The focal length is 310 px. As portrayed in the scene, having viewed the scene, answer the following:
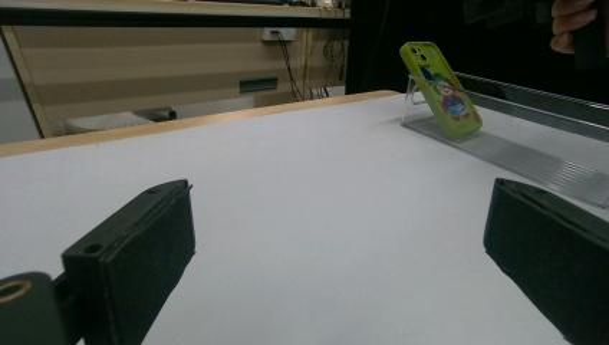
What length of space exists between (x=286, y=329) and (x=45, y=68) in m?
1.379

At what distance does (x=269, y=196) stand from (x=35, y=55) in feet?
4.155

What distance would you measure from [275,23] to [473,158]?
1017mm

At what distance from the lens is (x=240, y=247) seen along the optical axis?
0.729ft

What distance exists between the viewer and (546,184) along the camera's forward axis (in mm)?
332

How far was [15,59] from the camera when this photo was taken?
1.036 metres

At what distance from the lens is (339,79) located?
1835 millimetres

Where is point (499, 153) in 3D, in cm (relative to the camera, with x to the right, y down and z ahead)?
(22.8, -2.3, 36.5)

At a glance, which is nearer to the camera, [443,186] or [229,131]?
[443,186]

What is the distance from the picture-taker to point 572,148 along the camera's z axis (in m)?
0.315

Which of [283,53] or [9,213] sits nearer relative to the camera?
[9,213]

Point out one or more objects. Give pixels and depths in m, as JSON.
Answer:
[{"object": "case", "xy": [441, 89], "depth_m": 0.404}]

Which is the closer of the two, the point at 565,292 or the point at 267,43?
the point at 565,292

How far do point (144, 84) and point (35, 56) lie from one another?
0.348 meters

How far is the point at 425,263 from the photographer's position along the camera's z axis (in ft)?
0.718

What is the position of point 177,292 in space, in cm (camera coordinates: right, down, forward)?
(-7.7, 7.2, 18.6)

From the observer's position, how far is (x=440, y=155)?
381 mm

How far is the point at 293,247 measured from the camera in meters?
0.225
